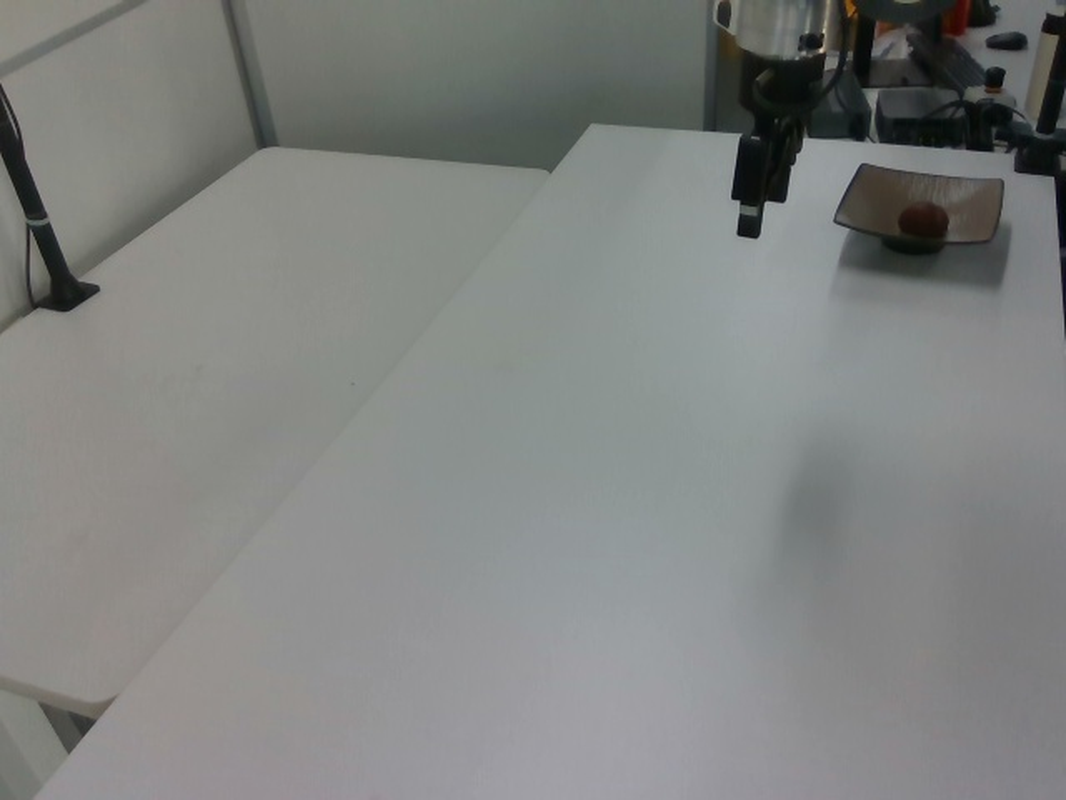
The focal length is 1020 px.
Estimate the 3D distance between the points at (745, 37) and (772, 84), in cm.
4.7
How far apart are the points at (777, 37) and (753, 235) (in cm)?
18.6
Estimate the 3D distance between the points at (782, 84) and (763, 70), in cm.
2.0
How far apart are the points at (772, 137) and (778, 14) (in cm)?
11.0
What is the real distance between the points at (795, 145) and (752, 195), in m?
0.096
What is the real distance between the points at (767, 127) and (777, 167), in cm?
3.9
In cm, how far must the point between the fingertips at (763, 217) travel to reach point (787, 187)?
4.8
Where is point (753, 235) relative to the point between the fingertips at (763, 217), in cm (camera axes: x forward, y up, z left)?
-3.9, -2.5, 1.8
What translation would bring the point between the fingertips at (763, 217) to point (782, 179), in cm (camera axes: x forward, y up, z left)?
1.6, 4.2, -2.2
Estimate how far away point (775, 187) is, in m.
1.047
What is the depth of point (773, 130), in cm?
93.4
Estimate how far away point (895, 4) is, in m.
0.766
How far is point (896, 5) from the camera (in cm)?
76.7
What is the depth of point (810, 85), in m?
0.914
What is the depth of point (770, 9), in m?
0.872
